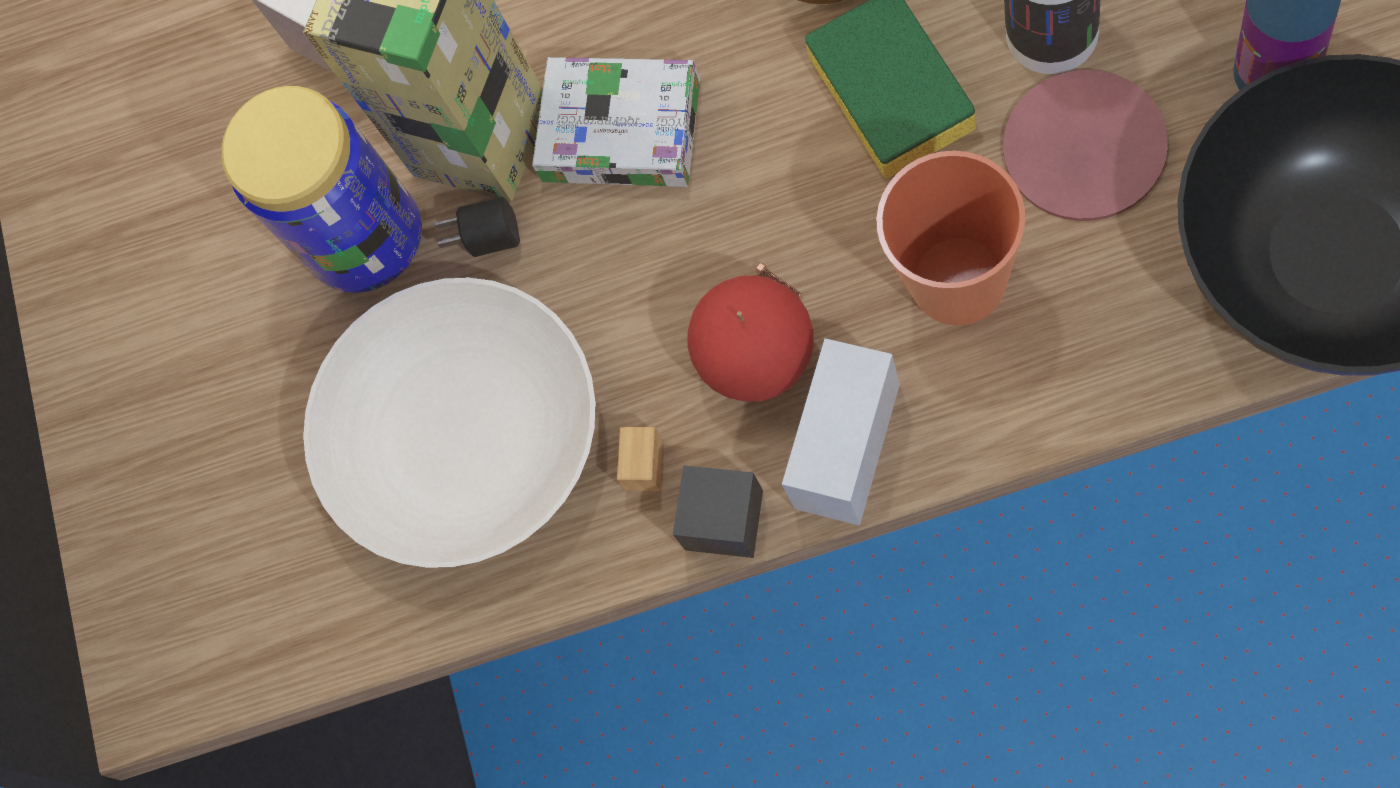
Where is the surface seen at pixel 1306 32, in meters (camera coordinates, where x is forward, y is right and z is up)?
(1.059, 0.324, 0.193)

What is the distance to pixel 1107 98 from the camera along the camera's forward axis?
1164mm

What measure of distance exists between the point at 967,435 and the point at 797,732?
90.0 cm

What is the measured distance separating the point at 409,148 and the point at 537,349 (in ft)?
0.470

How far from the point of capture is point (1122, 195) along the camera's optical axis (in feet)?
3.755

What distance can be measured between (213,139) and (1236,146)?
630 millimetres

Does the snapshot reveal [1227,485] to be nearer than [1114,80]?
No

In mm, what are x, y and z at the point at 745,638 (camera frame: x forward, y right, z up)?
(2001, 46, -247)

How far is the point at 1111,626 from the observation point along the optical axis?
6.375 ft

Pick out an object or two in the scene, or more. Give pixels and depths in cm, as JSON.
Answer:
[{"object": "box", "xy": [617, 121], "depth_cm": 118.7}]

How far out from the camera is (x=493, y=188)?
1.199 m

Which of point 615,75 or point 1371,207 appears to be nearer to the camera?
point 1371,207

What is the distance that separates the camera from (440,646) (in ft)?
3.733

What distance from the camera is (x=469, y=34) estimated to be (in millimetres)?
1086

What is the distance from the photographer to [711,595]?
202.0 cm

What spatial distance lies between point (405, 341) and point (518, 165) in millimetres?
128

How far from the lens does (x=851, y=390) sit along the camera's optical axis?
1.082 m
